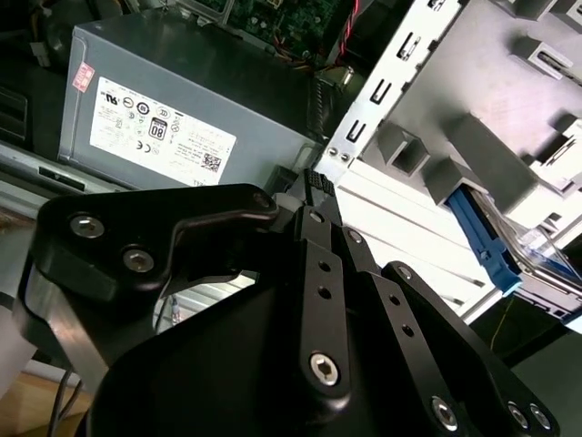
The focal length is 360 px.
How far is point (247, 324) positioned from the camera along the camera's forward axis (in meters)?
0.08

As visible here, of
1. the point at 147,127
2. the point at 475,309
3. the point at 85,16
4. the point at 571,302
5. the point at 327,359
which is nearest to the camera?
the point at 327,359

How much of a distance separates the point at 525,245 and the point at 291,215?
0.25 meters

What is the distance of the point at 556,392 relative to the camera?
1600 mm

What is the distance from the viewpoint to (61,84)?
31.7cm

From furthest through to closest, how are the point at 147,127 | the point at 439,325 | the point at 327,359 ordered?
1. the point at 147,127
2. the point at 439,325
3. the point at 327,359

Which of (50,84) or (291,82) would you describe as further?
(50,84)

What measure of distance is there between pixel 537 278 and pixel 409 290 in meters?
0.20

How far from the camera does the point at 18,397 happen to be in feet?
3.07

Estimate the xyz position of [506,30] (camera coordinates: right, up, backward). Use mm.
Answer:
(180, 155, -296)

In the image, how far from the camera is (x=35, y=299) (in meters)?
0.08

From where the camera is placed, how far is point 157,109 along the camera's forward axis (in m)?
0.20

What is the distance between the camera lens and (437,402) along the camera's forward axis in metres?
0.07

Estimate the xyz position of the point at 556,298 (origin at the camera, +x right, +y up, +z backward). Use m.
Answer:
(0.196, -0.060, -0.261)

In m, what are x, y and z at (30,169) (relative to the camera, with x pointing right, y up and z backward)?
(-0.153, 0.028, -0.210)

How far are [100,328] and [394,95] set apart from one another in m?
0.15

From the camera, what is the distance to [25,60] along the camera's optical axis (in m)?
0.32

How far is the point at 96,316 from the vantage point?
6.9cm

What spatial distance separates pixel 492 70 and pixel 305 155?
223 mm

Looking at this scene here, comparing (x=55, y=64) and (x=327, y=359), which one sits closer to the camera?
(x=327, y=359)

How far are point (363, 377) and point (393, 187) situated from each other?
1.106ft

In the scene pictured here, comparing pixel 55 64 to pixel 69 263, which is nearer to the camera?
pixel 69 263

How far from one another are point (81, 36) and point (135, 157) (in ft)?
0.22
